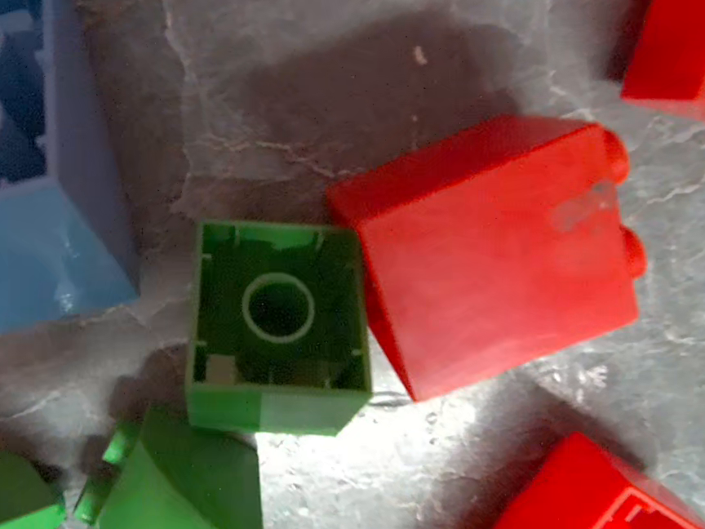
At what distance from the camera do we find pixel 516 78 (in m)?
0.119

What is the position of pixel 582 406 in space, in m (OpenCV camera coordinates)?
(0.052, 0.031, 0.143)

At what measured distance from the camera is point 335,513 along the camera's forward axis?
13.8cm

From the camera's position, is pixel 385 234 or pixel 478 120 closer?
pixel 385 234

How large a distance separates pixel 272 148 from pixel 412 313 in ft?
0.143

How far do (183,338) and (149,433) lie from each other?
20mm

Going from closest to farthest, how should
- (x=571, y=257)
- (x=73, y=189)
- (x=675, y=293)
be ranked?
(x=73, y=189), (x=571, y=257), (x=675, y=293)

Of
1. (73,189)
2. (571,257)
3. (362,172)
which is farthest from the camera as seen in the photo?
(362,172)

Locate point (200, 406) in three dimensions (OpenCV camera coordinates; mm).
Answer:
(-28, 24, 97)

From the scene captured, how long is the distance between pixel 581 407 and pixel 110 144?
0.396 ft

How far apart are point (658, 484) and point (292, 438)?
8.3 centimetres

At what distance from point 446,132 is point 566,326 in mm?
43

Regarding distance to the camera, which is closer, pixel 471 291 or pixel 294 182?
pixel 471 291

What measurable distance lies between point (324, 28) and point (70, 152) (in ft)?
0.180

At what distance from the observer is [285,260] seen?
109 millimetres

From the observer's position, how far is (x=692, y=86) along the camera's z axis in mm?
103

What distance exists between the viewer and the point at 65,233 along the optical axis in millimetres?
77

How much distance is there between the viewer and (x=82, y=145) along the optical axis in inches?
3.23

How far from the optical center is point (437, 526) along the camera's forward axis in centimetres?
14.5

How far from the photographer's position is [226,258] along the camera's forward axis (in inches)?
4.12

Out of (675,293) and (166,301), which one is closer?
(166,301)

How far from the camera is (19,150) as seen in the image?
7.7 centimetres

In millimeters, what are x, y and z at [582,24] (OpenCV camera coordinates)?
(43, -43, 119)
